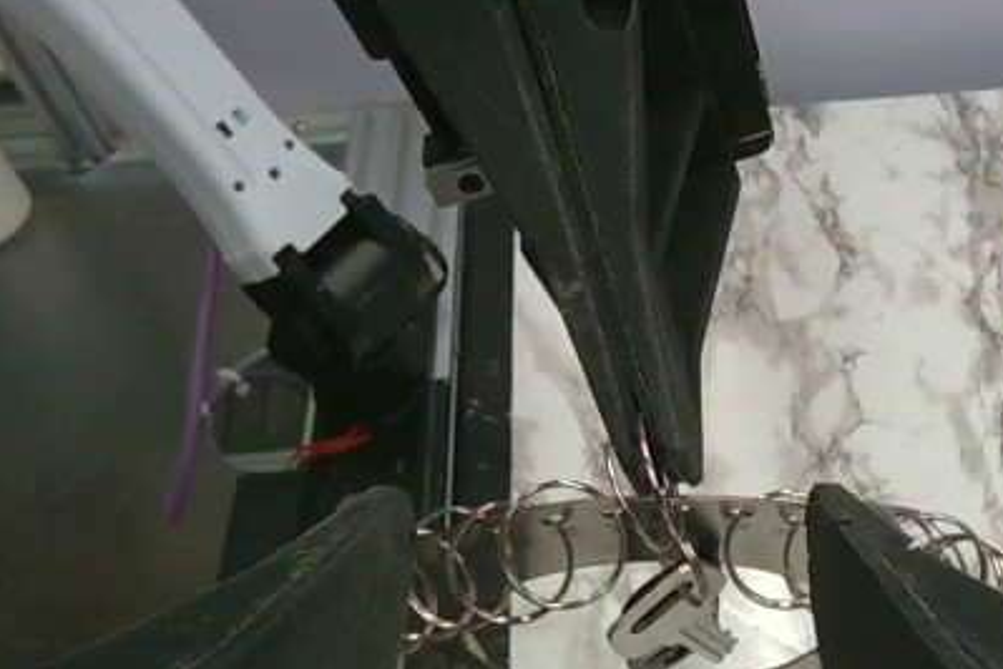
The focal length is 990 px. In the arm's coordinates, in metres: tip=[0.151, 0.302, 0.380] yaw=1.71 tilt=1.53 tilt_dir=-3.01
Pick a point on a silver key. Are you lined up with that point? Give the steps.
Silver key: at (664, 624)
Spot straight below the gripper: (617, 629)
Error right in the image: about 0.009 m
Error up in the image: about 0.001 m
Image right, in the arm's axes = (cos(yaw), sin(yaw)) = (cos(1.71), sin(1.71)) = (-0.139, 0.990)
Image up, in the arm's axes = (-sin(yaw), cos(yaw)) = (-0.990, -0.139)
Move = error right * image right + error up * image up = 0.009 * (-0.139, 0.990) + 0.001 * (-0.990, -0.139) = (-0.002, 0.009) m
New position = tip + move = (0.151, 0.302) + (-0.002, 0.009) = (0.149, 0.311) m
Length of the move = sqrt((-0.002)^2 + 0.009^2) = 0.009 m
Lined up (within 0.02 m)? 0.009 < 0.02, so yes
